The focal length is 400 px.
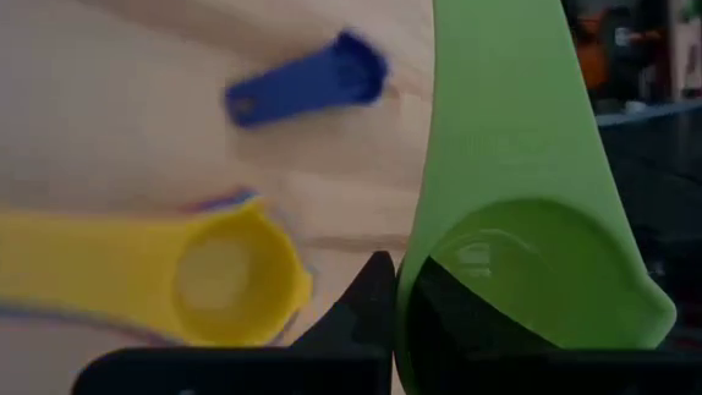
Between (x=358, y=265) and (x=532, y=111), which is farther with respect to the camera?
(x=358, y=265)

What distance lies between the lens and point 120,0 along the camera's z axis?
0.217 meters

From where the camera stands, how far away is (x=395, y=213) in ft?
1.136

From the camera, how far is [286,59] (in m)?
0.283

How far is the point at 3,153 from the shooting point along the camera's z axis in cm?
18.3

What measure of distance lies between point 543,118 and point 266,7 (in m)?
0.239

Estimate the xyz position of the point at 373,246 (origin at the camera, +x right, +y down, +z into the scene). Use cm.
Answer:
(1.9, 4.1, 32.8)

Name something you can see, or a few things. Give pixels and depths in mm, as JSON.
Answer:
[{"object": "yellow cup", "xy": [221, 279], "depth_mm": 193}, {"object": "green cup", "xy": [521, 212], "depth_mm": 96}]

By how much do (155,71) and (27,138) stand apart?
0.071 meters

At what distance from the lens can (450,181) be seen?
88 mm

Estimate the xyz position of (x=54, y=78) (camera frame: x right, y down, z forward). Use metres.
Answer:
(-0.144, -0.058, 0.197)

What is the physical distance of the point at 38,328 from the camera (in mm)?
188

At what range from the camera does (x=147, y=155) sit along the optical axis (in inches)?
8.72

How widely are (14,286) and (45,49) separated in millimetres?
121

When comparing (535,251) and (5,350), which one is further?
(5,350)

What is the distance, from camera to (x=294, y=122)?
285mm

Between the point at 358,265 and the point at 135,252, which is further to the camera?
the point at 358,265

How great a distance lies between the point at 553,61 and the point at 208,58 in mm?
213
